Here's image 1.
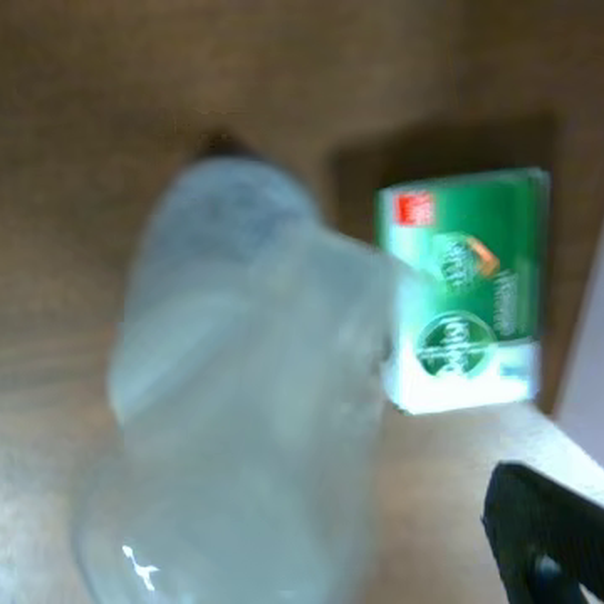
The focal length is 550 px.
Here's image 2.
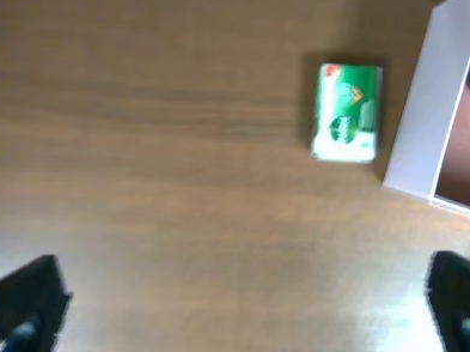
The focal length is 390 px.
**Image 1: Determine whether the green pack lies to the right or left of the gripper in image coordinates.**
right

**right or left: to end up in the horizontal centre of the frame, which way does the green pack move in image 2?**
left

